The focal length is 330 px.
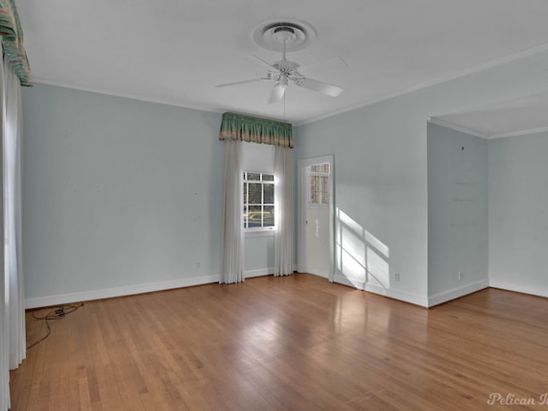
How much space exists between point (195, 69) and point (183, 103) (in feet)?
4.85

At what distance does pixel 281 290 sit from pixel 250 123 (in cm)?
286

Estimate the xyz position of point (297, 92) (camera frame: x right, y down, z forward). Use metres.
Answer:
(0.32, -1.56, 4.61)

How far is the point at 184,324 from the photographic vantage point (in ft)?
12.3

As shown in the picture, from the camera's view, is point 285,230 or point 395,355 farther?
point 285,230

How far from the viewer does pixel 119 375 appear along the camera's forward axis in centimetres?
266

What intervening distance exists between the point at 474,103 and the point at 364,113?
64.8 inches

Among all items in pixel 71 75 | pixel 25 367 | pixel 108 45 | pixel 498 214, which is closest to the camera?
pixel 25 367

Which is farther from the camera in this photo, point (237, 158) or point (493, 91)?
point (237, 158)

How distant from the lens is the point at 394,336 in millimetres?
3325

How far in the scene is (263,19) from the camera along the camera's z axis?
278 cm

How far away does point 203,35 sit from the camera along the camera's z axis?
305 centimetres

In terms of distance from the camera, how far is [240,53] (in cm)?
341

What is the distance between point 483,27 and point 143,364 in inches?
161

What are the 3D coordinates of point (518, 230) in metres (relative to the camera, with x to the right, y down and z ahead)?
(3.73, 0.39, 4.93)

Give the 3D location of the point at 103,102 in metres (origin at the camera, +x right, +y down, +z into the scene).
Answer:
(-2.36, -1.43, 4.71)

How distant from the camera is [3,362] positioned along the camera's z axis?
2112mm

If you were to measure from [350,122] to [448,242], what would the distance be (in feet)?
7.61

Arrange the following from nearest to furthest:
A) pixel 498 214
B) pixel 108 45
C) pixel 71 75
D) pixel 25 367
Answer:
pixel 25 367 < pixel 108 45 < pixel 71 75 < pixel 498 214

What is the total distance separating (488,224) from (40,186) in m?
6.50

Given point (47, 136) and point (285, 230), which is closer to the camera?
point (47, 136)

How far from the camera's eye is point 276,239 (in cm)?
615

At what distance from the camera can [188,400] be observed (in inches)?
90.6
